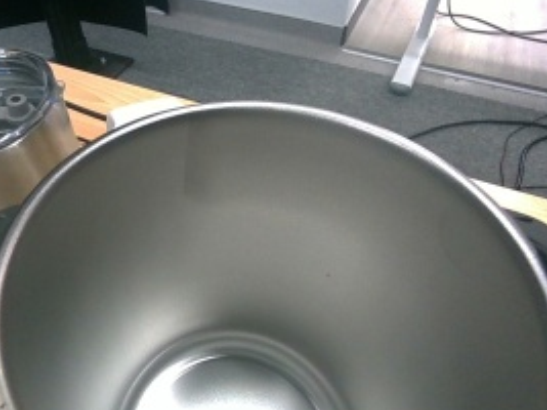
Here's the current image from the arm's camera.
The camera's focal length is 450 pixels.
the cup seen at (291, 257) z distance from camera - 0.10 m
point-to-point distance the spot at (531, 68)–the cup seen at (291, 257) - 1.91 m
point-to-point distance the spot at (72, 296)–the spot at (447, 62) - 1.83 m
